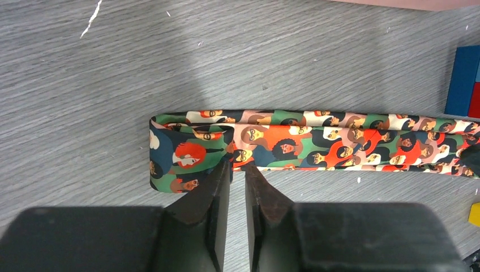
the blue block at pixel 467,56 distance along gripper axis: 116 mm.
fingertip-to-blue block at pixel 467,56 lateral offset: Right by 212 mm.
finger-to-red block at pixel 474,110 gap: 233 mm.
